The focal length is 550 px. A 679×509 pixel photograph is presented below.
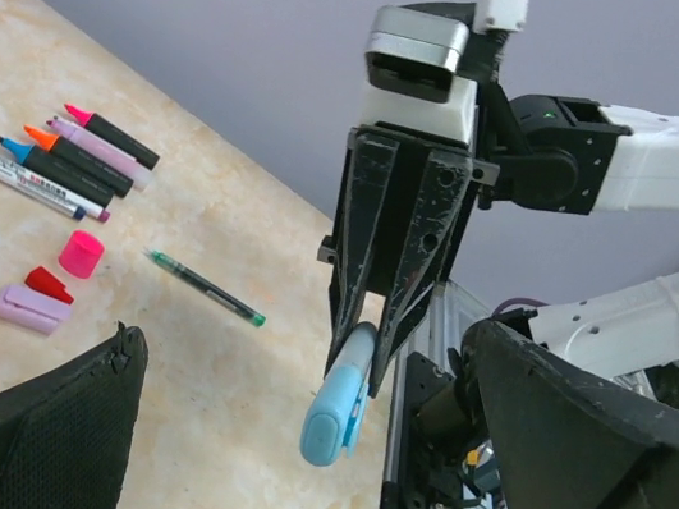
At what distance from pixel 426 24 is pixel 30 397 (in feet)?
0.717

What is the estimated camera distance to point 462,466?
1.743 ft

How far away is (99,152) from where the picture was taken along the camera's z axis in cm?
49.9

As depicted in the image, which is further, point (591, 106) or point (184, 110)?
point (184, 110)

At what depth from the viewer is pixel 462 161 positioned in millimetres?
273

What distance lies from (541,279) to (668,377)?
2.573ft

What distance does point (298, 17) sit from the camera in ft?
2.184

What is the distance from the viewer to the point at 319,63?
2.263 ft

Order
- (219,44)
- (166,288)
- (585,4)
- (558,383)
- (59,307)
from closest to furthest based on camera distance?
(558,383) → (59,307) → (166,288) → (585,4) → (219,44)

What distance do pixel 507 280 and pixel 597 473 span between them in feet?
2.485

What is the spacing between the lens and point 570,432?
0.096m

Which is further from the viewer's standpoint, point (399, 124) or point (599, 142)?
point (599, 142)

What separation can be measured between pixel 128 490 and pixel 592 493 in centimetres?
31.4

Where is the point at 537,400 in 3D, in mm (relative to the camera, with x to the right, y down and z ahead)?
(39, 29, 110)

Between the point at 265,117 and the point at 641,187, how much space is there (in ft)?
1.623

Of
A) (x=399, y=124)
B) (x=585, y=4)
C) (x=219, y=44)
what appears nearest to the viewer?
(x=399, y=124)

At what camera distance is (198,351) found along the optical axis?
0.438 meters

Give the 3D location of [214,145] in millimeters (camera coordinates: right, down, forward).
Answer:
(-152, -131, 662)

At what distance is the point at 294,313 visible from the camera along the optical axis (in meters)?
0.547

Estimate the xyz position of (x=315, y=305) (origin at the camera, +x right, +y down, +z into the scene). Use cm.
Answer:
(-2.6, 5.3, 57.9)

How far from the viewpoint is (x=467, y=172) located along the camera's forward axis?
10.66 inches

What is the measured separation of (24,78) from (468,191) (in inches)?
17.97
